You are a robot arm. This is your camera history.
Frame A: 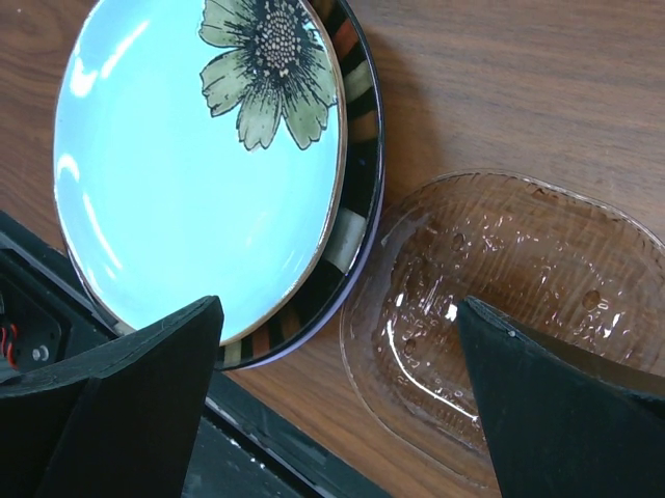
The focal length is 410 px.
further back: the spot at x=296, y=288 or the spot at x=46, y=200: The spot at x=46, y=200
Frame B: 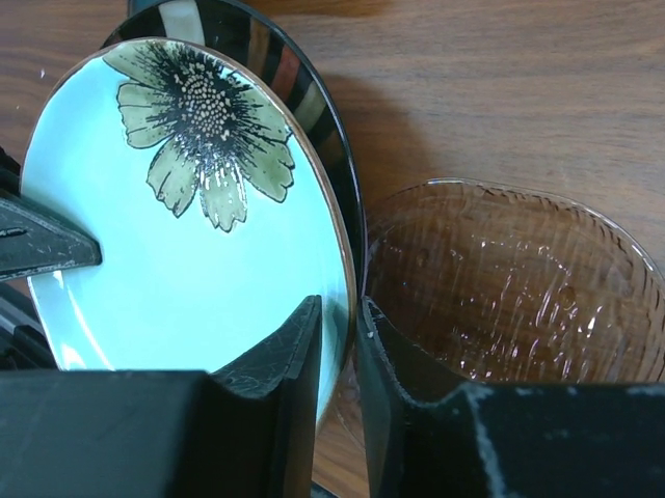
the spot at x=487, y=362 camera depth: 190 mm
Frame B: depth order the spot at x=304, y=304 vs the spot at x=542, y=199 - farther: The spot at x=542, y=199
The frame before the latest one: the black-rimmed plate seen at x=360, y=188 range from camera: 174 mm
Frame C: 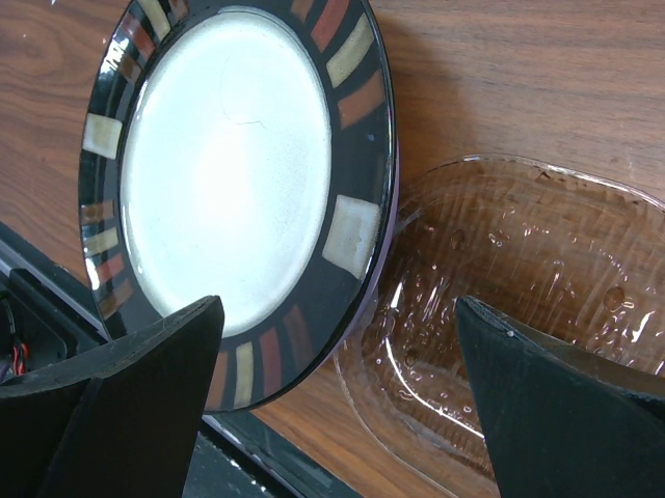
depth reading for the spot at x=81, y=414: 70 mm
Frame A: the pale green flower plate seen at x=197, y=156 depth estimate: 219 mm
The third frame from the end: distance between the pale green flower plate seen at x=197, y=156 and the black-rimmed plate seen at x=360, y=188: 99 mm
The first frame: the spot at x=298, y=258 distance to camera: 186 mm
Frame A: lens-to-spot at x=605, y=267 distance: 182 mm
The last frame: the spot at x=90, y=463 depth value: 73 mm
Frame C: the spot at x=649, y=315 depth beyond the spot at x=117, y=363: 69 mm
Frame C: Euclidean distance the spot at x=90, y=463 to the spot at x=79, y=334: 332 mm
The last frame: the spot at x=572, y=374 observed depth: 77 mm
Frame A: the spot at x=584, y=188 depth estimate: 185 mm
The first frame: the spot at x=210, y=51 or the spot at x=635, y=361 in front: The spot at x=635, y=361
